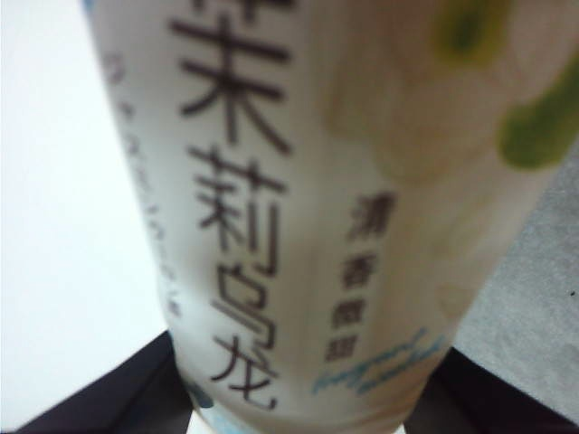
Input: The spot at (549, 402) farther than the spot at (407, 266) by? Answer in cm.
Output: 26.2
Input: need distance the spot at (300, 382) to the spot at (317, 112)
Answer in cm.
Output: 4.1
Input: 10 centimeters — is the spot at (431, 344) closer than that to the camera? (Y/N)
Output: Y
